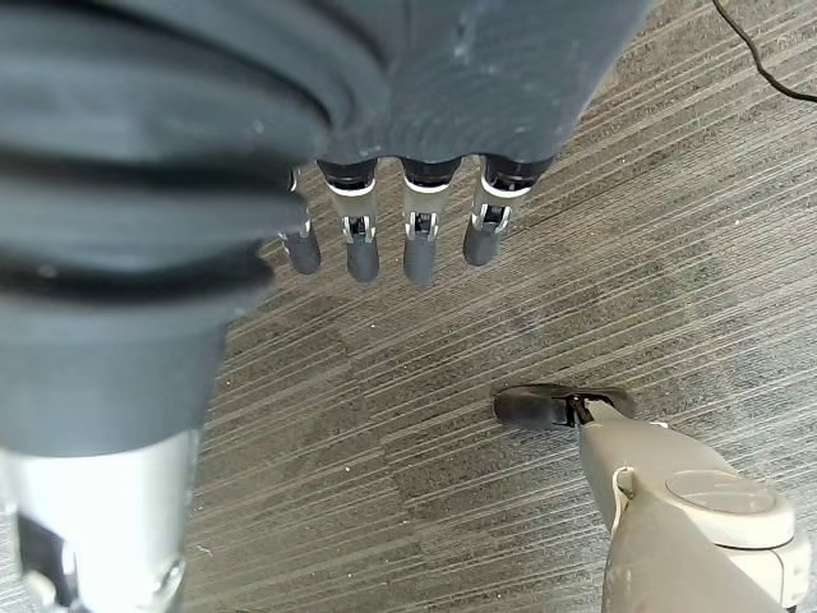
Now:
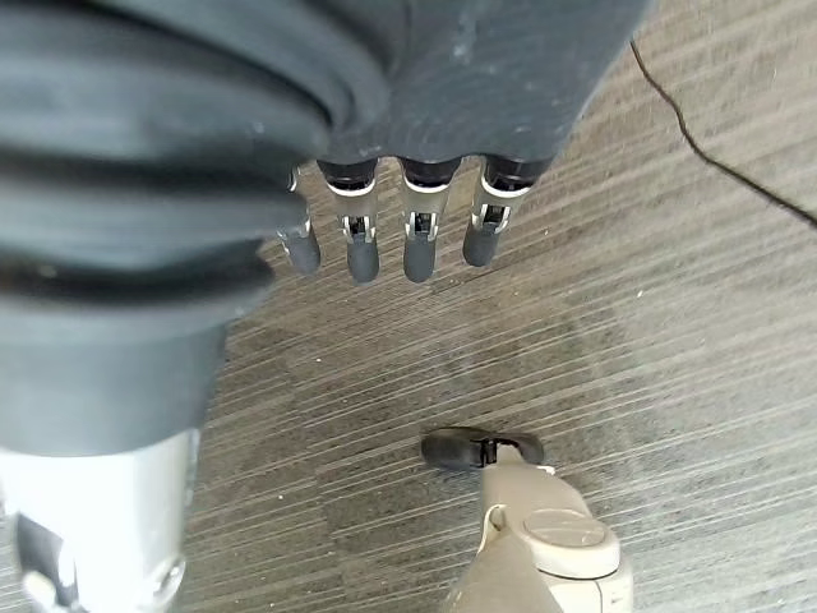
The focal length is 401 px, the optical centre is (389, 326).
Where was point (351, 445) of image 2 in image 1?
[417, 412]
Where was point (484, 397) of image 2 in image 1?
[561, 352]
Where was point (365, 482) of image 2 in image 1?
[435, 448]
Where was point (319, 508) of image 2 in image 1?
[389, 478]
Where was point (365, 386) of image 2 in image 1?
[426, 350]
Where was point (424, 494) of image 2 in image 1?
[500, 458]
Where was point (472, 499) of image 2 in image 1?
[555, 460]
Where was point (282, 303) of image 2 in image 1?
[330, 269]
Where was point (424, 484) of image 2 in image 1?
[500, 447]
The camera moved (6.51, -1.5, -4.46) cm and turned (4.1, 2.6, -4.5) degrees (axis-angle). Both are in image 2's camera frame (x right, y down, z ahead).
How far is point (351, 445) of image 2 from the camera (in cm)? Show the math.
Match in image 1: (417, 412)
Lens distortion: small
Without the rotation = (417, 412) rotated by (-4.1, -2.6, 4.5) degrees = (391, 444)
Parallax in x = 391 - 351 = 40 px
Pixels from centre = 391 - 389 = 2 px
Depth = (focal length * move right - pixels from centre * move ahead) / parallax = (401 * 6.51 - 2 * (-4.46)) / 40 = (2610.51 - (-8.92)) / 40 = 2619.43 / 40 = 65.5 cm
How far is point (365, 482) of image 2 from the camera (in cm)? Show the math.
Match in image 1: (435, 448)
Lens distortion: small
Without the rotation = (435, 448) rotated by (-4.1, -2.6, 4.5) degrees = (407, 482)
Parallax in x = 407 - 365 = 42 px
Pixels from centre = 407 - 389 = 18 px
Depth = (focal length * move right - pixels from centre * move ahead) / parallax = (401 * 6.51 - 18 * (-4.46)) / 42 = (2610.51 - (-80.28)) / 42 = 2690.79 / 42 = 64.1 cm
